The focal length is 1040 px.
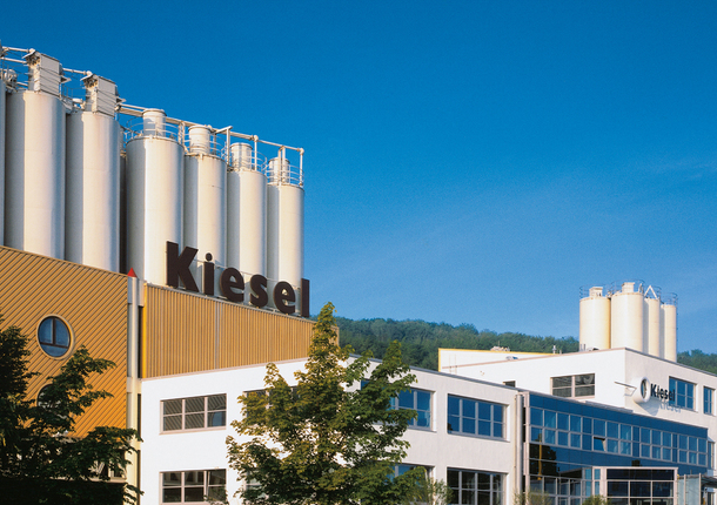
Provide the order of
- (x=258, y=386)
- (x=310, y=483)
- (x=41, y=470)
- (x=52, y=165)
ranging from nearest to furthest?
(x=41, y=470)
(x=310, y=483)
(x=258, y=386)
(x=52, y=165)

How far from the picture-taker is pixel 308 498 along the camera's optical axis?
25900 mm

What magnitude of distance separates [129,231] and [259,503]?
125 feet

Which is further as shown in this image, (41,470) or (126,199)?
(126,199)

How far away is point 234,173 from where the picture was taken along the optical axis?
7052 cm

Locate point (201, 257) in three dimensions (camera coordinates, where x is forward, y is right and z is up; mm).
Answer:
(63782, -9662, -334)

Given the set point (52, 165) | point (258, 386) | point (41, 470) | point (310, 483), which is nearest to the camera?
point (41, 470)

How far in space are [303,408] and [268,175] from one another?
49918mm

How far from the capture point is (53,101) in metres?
56.4

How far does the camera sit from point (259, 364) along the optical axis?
138 feet

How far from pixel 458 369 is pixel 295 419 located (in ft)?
147

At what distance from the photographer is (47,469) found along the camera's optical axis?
20.7 m

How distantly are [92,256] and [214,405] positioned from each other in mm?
16130

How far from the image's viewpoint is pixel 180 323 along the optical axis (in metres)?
49.6

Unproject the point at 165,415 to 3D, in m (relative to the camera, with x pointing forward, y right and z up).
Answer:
(45.48, -8.54, -7.19)

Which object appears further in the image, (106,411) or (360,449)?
(106,411)

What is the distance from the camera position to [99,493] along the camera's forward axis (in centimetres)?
2128

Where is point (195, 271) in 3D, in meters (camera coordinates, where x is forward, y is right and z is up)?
(63.06, -9.92, -1.19)

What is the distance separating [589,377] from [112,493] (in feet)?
151

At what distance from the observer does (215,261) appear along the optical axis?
64.3 m

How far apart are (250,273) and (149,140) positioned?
10.8m

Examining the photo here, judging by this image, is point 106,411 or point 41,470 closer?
point 41,470

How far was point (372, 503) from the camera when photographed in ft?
83.4
